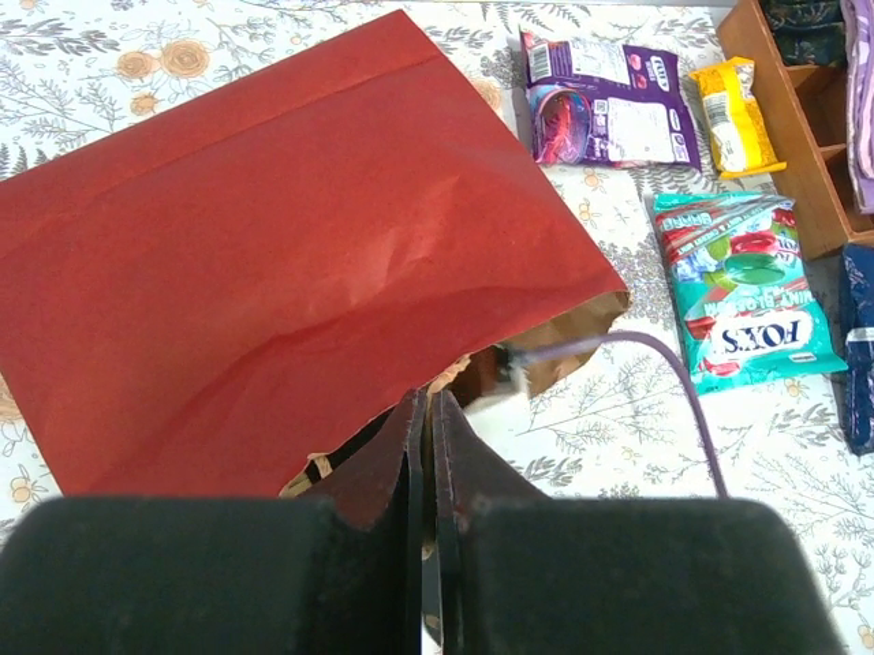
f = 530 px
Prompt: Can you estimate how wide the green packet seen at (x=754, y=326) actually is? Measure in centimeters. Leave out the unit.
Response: 11.3

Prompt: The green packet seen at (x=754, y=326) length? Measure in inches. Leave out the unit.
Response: 6.7

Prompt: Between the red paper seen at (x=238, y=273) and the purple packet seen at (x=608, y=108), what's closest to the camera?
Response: red paper

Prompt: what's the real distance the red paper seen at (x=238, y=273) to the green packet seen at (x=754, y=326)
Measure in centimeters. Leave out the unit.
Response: 41.0

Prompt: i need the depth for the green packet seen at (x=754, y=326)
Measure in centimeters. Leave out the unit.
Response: 44.6

